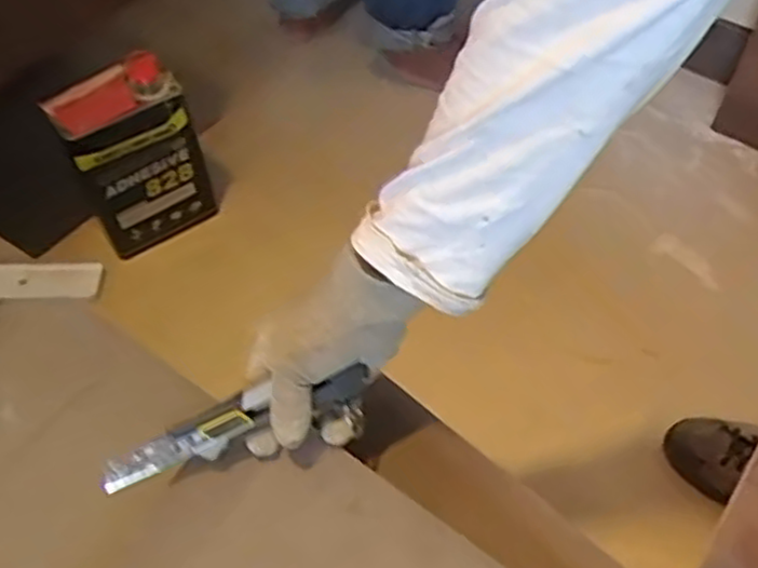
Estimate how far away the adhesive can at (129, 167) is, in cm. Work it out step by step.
Opposite edges: (97, 72), (181, 232)
True size ≈ 26.4 cm
Apparent size = sqrt((181 - 97)^2 + (232 - 72)^2) = 181 px
Focal length ≈ 800 px
Distance = focal length * true size / apparent size = 800 * 26.4 / 181 = 116.7 cm
